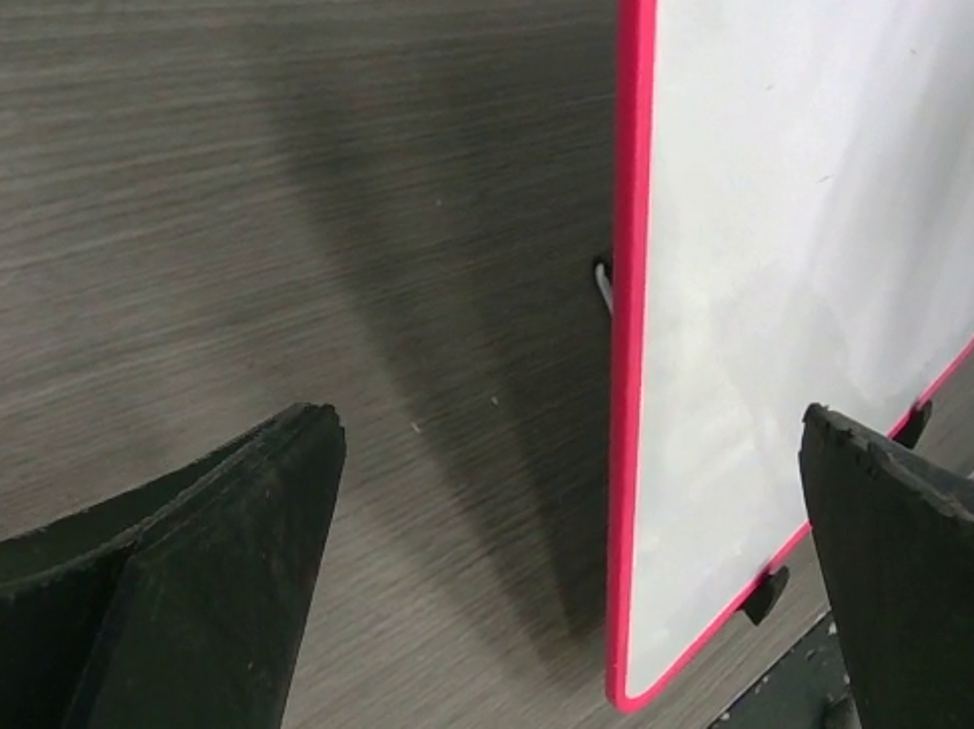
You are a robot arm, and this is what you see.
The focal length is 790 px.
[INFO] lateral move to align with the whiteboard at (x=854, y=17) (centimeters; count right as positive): 7.4
